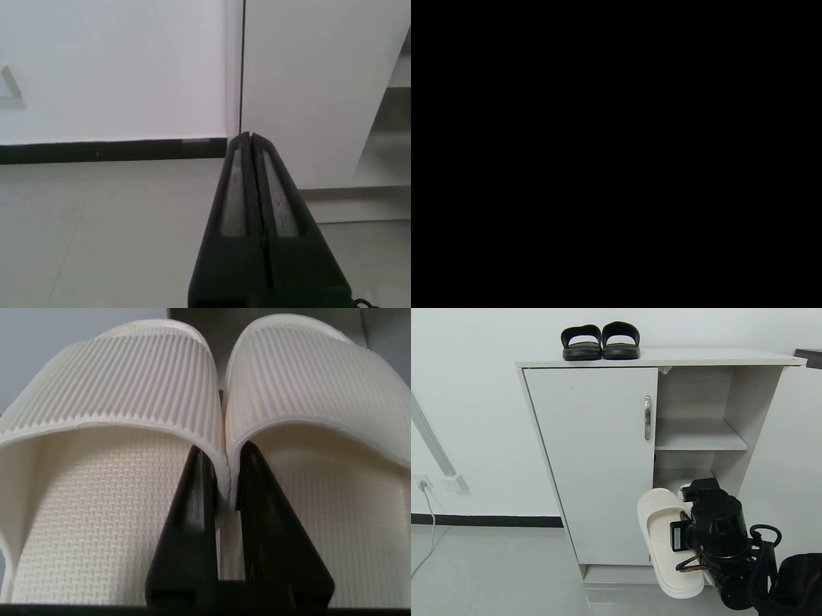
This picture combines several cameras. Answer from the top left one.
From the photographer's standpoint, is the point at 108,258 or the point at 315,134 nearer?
the point at 315,134

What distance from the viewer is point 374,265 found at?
0.739m

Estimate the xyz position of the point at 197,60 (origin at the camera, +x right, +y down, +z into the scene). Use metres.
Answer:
(-0.023, -0.254, 0.829)

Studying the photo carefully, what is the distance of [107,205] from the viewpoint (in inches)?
35.37

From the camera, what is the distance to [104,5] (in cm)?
75.1

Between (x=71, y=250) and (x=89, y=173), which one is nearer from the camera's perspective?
(x=71, y=250)

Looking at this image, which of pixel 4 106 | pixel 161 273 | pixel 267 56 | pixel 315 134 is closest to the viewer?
pixel 267 56

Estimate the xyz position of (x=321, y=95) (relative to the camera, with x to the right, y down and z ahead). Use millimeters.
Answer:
(221, -113, 567)

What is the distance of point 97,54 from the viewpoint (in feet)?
2.698

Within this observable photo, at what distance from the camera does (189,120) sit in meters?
0.944

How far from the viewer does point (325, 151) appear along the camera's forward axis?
65.5cm

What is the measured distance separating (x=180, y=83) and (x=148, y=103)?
0.117m

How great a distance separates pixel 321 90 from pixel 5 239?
87.5 centimetres

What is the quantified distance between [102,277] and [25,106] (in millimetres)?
542

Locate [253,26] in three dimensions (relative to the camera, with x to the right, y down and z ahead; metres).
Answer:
(0.077, -0.205, 0.485)

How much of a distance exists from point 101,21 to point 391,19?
2.119ft

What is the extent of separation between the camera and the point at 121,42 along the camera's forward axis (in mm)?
804

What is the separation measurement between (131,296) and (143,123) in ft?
1.602

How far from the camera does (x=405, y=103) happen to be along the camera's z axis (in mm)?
888

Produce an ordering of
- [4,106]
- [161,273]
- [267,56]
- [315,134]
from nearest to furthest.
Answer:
[267,56] → [315,134] → [161,273] → [4,106]

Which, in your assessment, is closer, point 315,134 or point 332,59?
point 332,59

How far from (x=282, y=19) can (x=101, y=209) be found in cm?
69.8

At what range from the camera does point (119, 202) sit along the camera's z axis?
904mm
